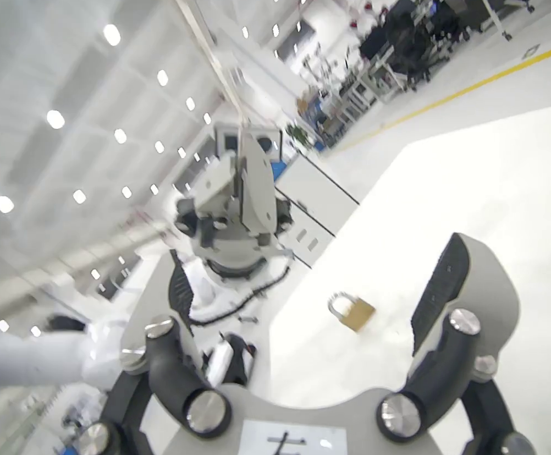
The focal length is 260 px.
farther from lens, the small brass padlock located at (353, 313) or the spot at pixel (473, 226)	The small brass padlock located at (353, 313).
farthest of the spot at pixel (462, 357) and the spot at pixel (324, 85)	The spot at pixel (324, 85).
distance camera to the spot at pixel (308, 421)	6.4 centimeters.
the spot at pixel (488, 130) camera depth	38.3 centimeters.
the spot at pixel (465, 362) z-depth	6.7 centimeters.
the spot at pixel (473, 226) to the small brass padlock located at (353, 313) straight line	19.1 centimeters.
